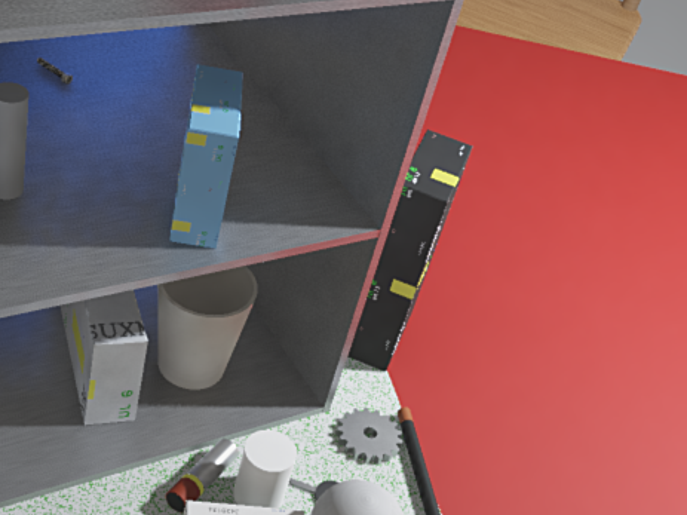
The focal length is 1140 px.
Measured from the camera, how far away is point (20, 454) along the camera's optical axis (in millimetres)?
790

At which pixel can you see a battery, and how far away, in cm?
(202, 475), 80.0 cm

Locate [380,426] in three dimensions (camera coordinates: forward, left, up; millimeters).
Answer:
(890, -29, -132)

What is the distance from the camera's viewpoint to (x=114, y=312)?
31.43 inches

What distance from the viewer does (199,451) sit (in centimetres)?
83.9

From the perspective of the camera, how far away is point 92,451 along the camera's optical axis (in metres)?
0.81

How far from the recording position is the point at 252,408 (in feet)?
2.87

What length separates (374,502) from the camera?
75.6 cm

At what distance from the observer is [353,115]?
780mm

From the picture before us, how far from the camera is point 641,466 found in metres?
0.93

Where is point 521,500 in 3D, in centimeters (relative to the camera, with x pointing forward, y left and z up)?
(87.6, -13.6, -18.6)
